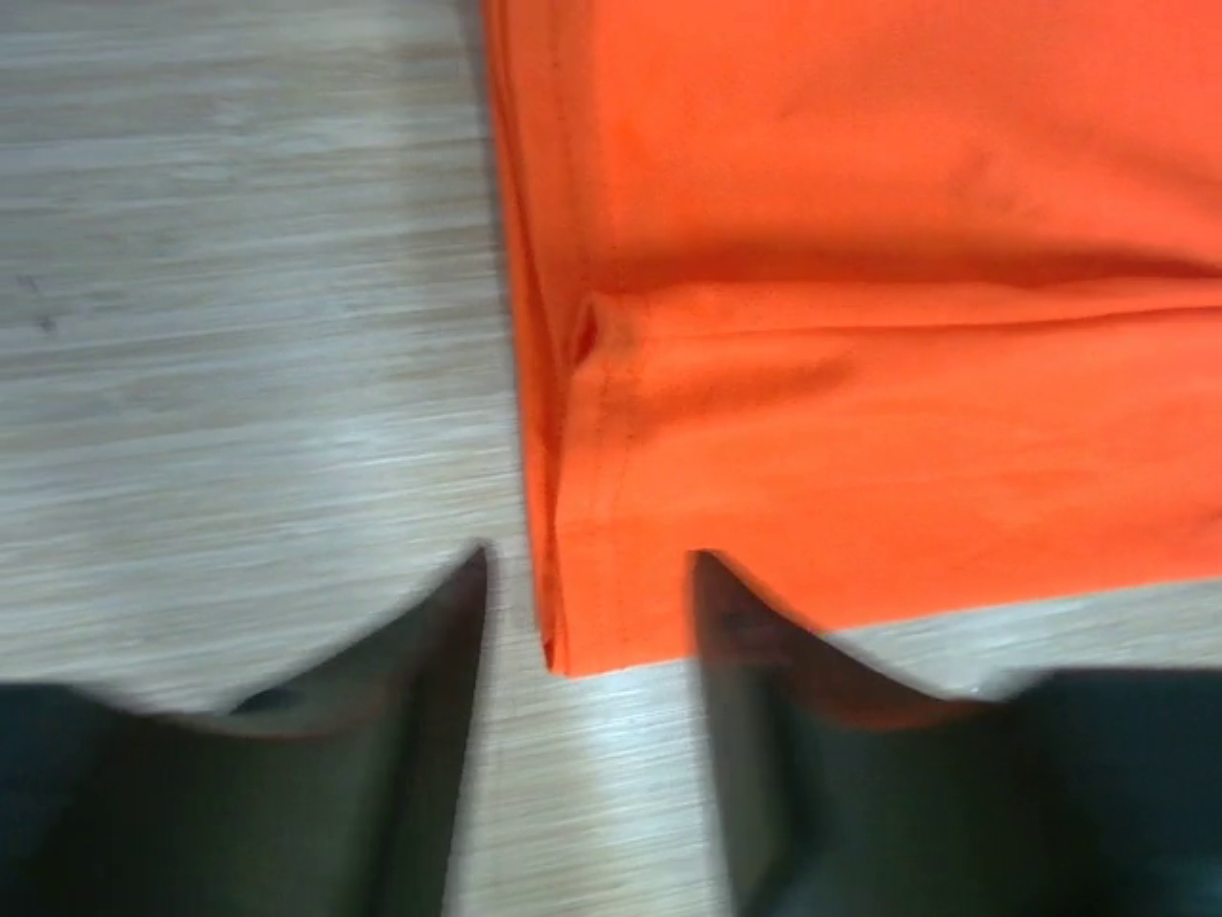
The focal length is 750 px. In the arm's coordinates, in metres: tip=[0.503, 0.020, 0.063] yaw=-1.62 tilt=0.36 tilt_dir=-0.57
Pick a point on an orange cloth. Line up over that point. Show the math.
Orange cloth: at (863, 266)
Where the gripper would land: (569, 462)
Gap right in the image ~ 0.071 m
Gap up in the image ~ 0.042 m
Image right, in the arm's axes = (cos(yaw), sin(yaw)) = (cos(-1.62), sin(-1.62)) = (-0.049, -0.999)
Image up, in the arm's axes = (-sin(yaw), cos(yaw)) = (0.999, -0.049)
Move = gap right * image right + gap up * image up = 0.071 * (-0.049, -0.999) + 0.042 * (0.999, -0.049) = (0.038, -0.073) m
Target = tip + move = (0.503, 0.020) + (0.038, -0.073) = (0.541, -0.053) m
Distance to move = sqrt(0.038**2 + (-0.073)**2) = 0.082 m
Lined up before the move (within 0.02 m)? 0.082 >= 0.02, so no
